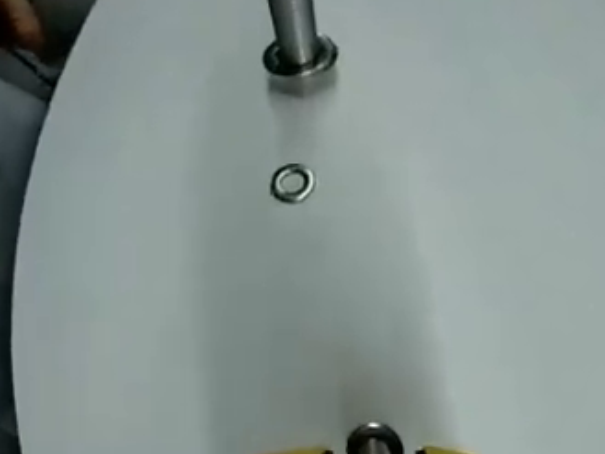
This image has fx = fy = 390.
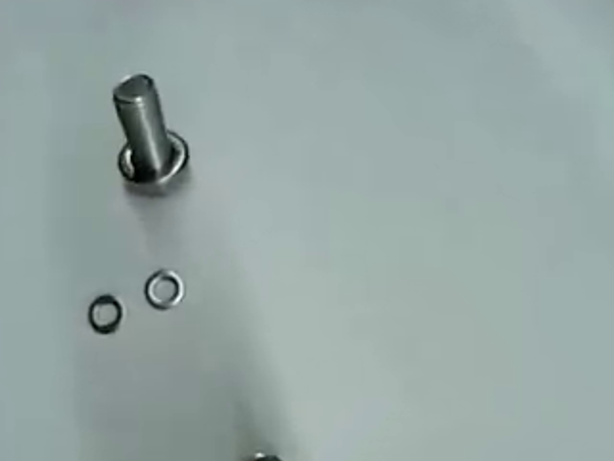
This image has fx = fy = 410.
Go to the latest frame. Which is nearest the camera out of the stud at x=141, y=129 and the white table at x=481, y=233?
the stud
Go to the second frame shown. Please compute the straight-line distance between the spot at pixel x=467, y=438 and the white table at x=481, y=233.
11.7cm
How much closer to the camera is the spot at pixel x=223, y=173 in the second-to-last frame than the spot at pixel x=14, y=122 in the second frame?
3.8cm
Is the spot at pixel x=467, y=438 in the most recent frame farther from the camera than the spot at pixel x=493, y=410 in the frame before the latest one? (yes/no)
yes
